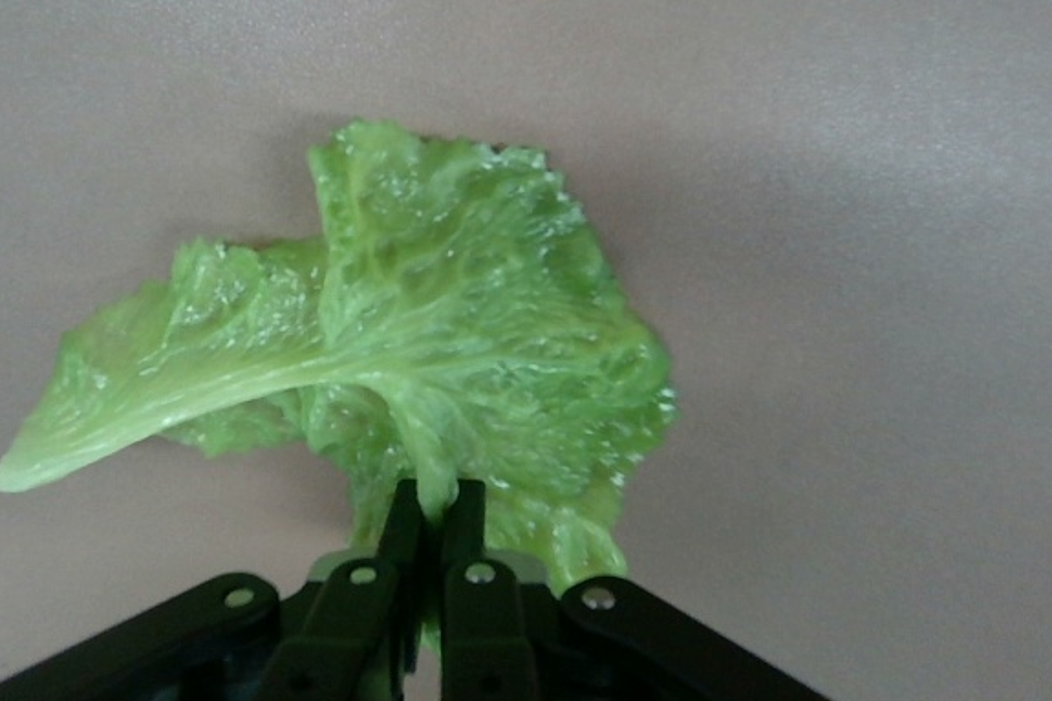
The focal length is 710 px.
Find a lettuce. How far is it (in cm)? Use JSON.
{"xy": [447, 337], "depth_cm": 15.2}
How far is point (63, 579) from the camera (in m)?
0.201
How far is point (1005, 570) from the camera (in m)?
0.205
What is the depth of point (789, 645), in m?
0.210
